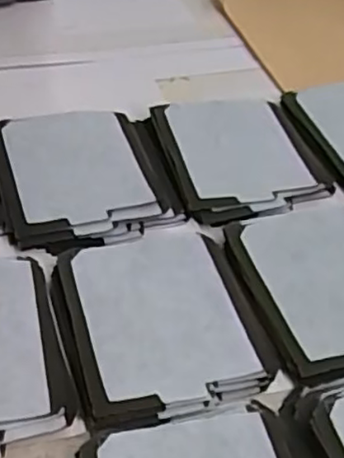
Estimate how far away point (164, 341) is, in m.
0.449
